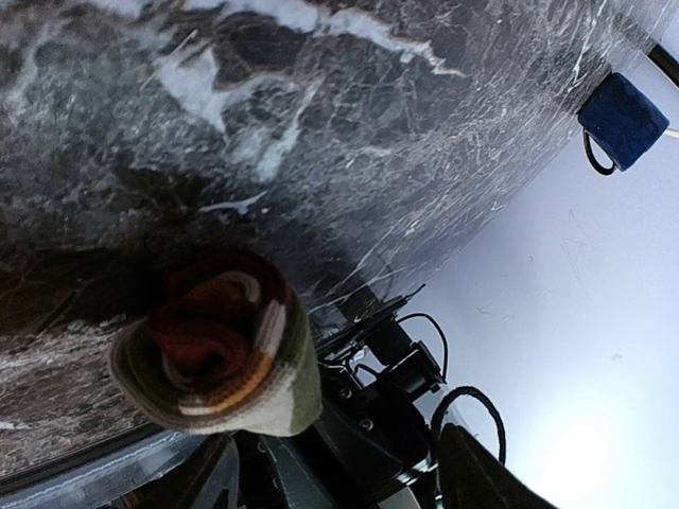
* **the spot at [333, 130] depth from viewpoint:** 8.4 cm
* **the spot at [401, 413] depth from viewpoint:** 17.2 cm
* **the spot at [220, 140] depth from viewpoint:** 6.3 cm
* **the spot at [154, 193] depth from viewpoint:** 6.2 cm
* **the spot at [400, 196] depth from viewpoint:** 15.8 cm
* **the spot at [127, 428] depth from viewpoint:** 18.0 cm
